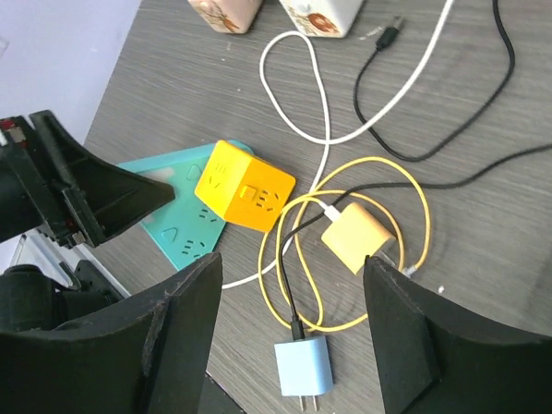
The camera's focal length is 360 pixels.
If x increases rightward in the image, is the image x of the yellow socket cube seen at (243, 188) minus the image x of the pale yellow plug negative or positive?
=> negative
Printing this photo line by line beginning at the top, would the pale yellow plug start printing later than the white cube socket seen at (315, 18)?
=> yes
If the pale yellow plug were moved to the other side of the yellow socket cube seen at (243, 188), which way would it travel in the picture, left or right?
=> left
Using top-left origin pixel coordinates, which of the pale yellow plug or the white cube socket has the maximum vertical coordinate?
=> the pale yellow plug
